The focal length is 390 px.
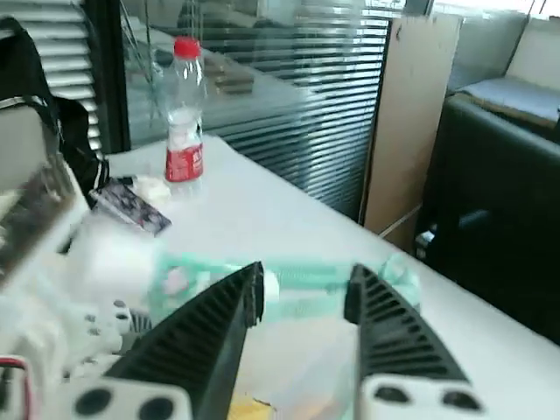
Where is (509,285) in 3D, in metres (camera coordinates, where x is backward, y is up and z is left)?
(-0.622, -0.118, -0.345)

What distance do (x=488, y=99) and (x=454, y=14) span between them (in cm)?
31.8

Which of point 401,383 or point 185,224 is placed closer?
point 401,383

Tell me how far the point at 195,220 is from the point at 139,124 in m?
0.295

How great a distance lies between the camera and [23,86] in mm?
384

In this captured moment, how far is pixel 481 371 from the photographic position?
409 millimetres

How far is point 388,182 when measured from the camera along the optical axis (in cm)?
124.6

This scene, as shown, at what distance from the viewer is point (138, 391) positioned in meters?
0.076

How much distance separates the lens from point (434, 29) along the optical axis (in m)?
1.120

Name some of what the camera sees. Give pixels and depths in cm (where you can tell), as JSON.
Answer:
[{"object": "clear plastic bottle", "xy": [185, 108]}, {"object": "tan flat board", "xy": [416, 115], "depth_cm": 122.0}]

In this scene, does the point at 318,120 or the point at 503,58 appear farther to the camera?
the point at 503,58

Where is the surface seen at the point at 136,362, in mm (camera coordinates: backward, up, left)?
(-87, -33, 34)

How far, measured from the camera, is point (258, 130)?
96.2 centimetres

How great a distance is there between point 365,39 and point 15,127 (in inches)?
36.49

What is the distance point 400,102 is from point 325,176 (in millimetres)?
305

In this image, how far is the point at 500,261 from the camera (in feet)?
2.036

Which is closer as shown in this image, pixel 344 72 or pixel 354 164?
pixel 344 72

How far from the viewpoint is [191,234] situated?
52.9 centimetres
